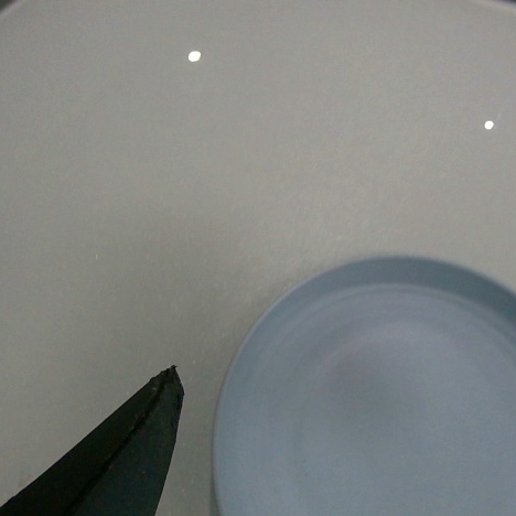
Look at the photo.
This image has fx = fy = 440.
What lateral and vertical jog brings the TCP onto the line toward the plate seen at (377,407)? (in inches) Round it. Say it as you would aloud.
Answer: one inch right, then four inches down
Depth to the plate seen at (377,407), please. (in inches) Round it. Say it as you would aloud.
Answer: nine inches
